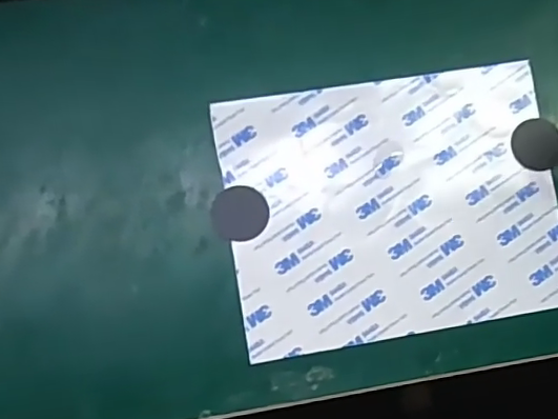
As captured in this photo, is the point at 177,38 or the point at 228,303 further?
the point at 177,38

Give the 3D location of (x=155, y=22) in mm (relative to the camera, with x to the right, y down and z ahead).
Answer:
(-61, -97, 365)

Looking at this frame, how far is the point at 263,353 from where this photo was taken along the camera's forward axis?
1.030 ft

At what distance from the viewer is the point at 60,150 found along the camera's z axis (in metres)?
0.355

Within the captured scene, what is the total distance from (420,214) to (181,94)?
141mm

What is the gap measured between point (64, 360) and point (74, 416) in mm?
29

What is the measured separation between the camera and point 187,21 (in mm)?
363

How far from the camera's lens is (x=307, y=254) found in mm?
324

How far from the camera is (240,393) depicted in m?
0.311

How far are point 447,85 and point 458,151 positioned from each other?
3.7 cm

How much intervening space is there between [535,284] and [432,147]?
0.092 meters

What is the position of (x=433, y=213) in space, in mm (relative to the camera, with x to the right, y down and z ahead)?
(83, 2, 320)

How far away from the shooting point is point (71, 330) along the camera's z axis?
0.332 metres

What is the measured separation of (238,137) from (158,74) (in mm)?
53

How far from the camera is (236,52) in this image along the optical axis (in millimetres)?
355

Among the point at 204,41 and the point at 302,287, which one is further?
the point at 204,41

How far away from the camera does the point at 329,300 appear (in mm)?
317

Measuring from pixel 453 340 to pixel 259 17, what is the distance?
0.668 feet

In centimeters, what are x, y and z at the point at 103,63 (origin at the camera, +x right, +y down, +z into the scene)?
(-8.7, -7.3, 36.0)

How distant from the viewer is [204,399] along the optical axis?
12.31 inches

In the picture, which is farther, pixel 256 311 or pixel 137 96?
pixel 137 96
